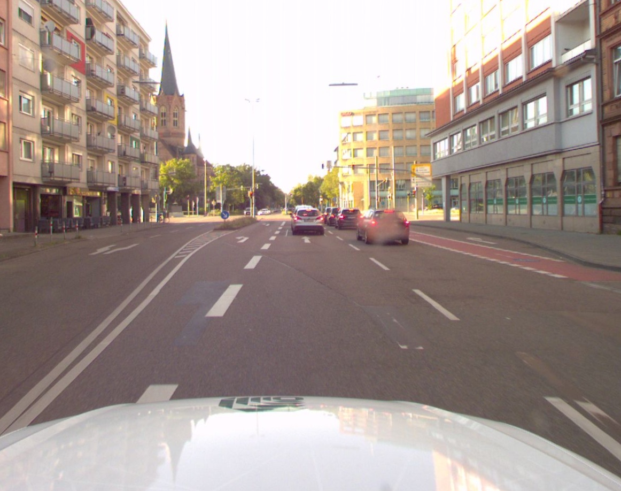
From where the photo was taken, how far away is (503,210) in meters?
35.4

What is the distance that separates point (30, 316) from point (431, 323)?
5700 mm

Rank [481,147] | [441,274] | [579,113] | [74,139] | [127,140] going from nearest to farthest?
[441,274] → [579,113] → [74,139] → [481,147] → [127,140]

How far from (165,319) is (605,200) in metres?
22.8

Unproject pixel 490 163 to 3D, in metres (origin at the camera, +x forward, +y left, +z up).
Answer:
(36.02, -11.78, 5.54)

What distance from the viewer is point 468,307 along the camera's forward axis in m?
8.00

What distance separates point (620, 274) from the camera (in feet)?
40.1

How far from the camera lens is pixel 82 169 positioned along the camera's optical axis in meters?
37.6

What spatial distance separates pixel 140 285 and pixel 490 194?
32328 mm

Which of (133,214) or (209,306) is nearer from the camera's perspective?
(209,306)

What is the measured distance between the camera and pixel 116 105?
149ft

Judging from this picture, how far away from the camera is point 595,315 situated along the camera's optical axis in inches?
301

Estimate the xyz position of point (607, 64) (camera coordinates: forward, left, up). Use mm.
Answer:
(23540, -12714, 7855)

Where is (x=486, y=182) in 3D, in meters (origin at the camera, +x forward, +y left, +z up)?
(37.79, -12.02, 4.53)

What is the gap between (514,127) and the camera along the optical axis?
32.9 metres

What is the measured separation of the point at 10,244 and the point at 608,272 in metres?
21.9

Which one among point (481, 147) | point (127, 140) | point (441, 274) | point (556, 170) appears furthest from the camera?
point (127, 140)

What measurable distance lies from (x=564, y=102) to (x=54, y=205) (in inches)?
1334

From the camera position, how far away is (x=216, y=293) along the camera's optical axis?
8.96 m

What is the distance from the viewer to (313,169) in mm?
56916

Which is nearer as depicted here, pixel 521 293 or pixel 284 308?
pixel 284 308

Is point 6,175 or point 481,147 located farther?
point 481,147

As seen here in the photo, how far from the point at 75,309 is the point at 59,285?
2973mm
